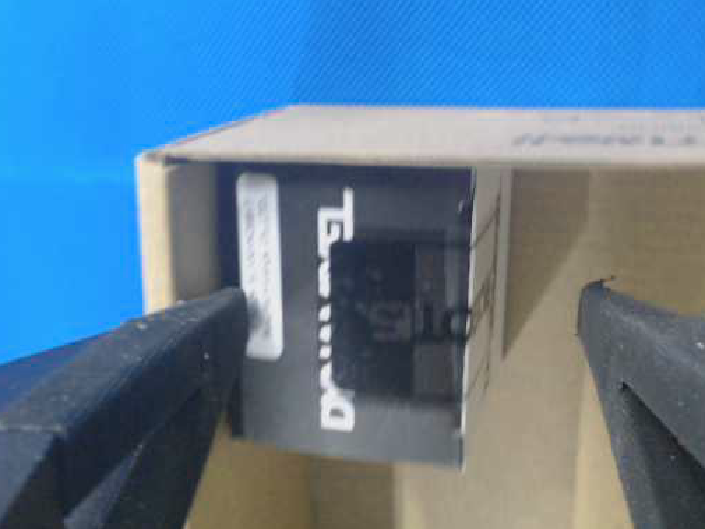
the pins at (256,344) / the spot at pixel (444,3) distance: Not found
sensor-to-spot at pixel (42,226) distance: 9.9 in
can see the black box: Yep
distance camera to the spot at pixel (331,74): 8.7 in
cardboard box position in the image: (543,416)
